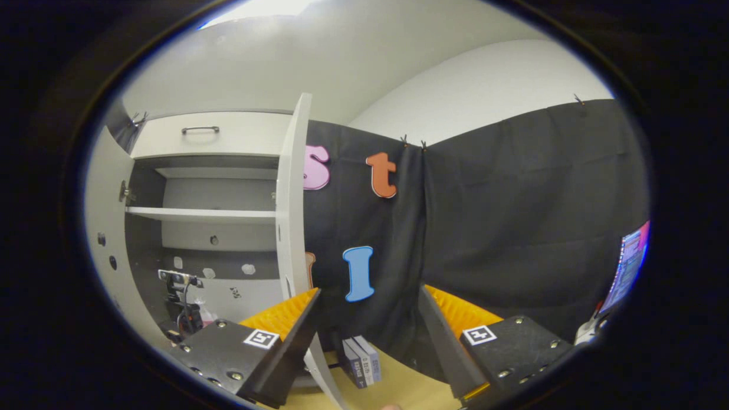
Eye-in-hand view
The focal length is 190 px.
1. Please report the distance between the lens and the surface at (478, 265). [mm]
691 mm
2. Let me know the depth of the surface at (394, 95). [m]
1.699 m
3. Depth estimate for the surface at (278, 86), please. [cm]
142.4 cm
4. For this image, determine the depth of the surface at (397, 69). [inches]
55.2 in
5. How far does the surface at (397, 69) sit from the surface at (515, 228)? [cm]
188.1 cm
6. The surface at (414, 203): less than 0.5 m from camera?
no
